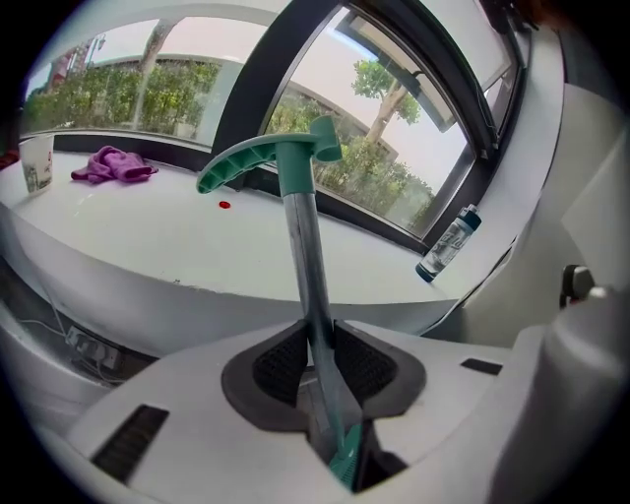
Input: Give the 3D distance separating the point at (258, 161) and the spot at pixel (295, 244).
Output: 6.5 centimetres
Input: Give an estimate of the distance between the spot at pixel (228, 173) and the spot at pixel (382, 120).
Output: 52.7 centimetres
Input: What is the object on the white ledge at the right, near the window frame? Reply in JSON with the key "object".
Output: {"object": "bottle"}
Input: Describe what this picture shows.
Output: A gripper holds a tool with a green plastic top and a metal shaft in front of a white window ledge with a purple cloth, a cup, a small red object and a bottle on it, with greenery outside.
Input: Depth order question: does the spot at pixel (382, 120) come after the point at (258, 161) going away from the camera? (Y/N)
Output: Y
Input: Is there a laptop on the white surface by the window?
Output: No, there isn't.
